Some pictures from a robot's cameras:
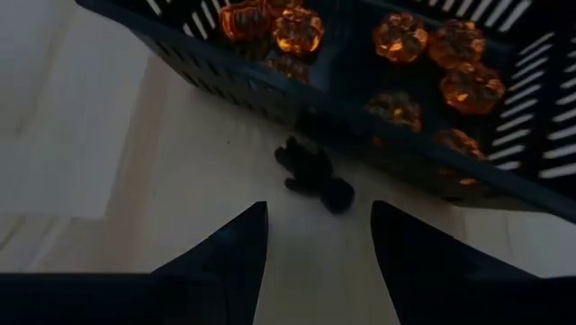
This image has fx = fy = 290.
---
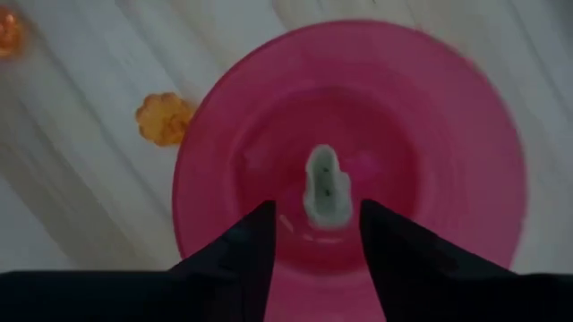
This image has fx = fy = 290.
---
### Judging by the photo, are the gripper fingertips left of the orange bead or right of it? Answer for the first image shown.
left

